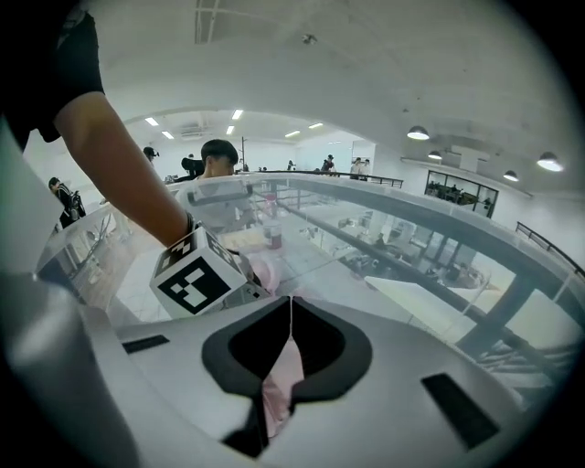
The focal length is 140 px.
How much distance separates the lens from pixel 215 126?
4.886m

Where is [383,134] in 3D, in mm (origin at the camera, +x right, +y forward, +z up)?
(2911, 3441, 3097)

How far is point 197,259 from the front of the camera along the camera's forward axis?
0.105 metres

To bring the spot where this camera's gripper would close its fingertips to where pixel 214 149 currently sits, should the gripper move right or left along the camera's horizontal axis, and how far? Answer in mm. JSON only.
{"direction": "left", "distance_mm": 431}

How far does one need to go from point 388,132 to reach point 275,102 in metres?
3.792

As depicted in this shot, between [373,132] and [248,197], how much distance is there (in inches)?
189.05

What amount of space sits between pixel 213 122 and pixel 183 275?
23.466ft

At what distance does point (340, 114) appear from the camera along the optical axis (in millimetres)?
2617

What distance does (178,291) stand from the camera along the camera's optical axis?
0.102 meters

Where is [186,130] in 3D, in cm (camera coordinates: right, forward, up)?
(-481.0, 440.7, 451.0)

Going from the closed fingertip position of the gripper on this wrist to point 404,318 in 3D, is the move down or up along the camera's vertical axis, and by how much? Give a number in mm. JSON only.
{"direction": "down", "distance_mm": 173}

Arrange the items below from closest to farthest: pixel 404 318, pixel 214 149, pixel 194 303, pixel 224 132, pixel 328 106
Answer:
pixel 194 303, pixel 404 318, pixel 214 149, pixel 328 106, pixel 224 132

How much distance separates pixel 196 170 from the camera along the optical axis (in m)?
0.930

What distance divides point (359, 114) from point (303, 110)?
1636mm

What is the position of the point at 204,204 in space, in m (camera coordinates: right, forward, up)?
(-0.238, 0.328, 0.071)

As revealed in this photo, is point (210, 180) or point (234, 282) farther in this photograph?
point (210, 180)

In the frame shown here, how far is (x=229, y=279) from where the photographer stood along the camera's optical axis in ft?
0.404

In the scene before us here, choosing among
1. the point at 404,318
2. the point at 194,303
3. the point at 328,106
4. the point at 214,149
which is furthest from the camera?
the point at 328,106

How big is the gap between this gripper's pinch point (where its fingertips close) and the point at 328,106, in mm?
3712

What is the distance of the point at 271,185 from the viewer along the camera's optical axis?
383mm

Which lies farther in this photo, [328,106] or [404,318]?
[328,106]

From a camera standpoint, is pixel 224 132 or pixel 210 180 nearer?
pixel 210 180

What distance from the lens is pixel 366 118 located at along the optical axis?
2.857 metres

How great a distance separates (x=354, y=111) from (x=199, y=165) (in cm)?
375.2

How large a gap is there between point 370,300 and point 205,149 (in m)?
1.007

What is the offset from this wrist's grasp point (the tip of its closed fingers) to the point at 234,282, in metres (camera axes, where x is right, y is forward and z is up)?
(-0.051, 0.019, 0.001)

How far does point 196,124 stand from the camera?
4376 millimetres
